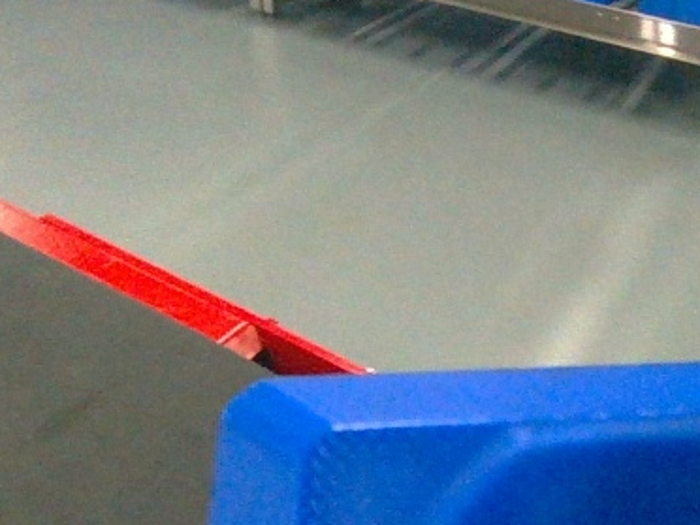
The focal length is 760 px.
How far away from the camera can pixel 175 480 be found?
0.43 metres

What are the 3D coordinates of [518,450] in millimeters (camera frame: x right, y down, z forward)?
(16, 18, 69)

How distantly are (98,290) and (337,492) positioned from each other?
1.689 feet

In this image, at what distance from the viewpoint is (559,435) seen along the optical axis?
7.1 centimetres

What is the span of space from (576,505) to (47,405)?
1.516 feet

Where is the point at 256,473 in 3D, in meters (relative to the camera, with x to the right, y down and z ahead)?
(-0.011, 0.026, 0.092)

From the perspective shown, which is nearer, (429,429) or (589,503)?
(589,503)

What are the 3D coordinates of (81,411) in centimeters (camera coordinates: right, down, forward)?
(-16.0, 9.0, 47.3)

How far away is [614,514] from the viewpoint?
69 millimetres

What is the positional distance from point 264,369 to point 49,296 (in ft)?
0.58

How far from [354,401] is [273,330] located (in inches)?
17.60

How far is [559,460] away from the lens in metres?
0.07

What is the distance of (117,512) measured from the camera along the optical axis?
16.24 inches

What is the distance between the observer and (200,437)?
45.5 centimetres

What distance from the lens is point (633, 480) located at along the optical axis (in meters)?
0.07

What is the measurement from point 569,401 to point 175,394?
0.42 m

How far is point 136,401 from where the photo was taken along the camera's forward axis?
480 mm

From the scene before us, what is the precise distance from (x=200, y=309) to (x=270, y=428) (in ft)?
1.54

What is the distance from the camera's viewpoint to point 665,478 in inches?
2.77
